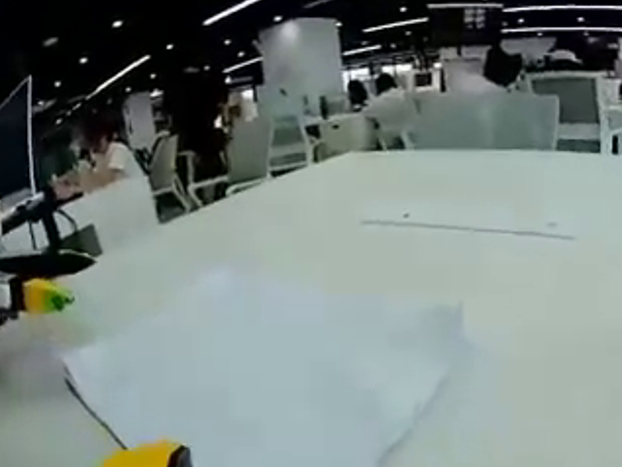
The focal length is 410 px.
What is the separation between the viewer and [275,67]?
6.03 metres

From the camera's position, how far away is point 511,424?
18.6 centimetres

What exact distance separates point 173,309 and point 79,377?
0.14 m

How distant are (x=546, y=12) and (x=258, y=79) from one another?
180.49 inches

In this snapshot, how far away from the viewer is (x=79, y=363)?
0.34 m

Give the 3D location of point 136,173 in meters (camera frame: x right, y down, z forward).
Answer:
(-1.172, -0.401, 2.554)

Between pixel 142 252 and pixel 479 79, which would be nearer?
pixel 142 252

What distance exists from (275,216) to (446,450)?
0.56 meters

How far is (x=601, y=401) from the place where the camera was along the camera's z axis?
0.18 metres

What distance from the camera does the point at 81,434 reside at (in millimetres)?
251

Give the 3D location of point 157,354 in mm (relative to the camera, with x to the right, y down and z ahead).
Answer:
(-142, 102, 344)

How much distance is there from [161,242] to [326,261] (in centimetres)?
39.0

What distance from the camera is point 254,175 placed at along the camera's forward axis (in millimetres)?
2558

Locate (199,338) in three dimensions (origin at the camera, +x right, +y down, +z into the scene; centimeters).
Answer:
(-10.4, 9.1, 35.7)

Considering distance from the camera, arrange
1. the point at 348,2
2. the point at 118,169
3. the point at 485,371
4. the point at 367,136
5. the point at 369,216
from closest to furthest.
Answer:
the point at 485,371
the point at 369,216
the point at 118,169
the point at 367,136
the point at 348,2

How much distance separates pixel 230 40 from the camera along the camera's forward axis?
6.19m

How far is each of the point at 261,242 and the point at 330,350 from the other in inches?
12.23

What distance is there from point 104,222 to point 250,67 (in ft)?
16.00

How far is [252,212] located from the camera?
0.78 meters

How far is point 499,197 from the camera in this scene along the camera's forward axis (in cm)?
59.1

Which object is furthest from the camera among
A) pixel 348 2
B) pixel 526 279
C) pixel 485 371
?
pixel 348 2

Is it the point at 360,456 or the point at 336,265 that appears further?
the point at 336,265

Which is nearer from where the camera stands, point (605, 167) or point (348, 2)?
point (605, 167)
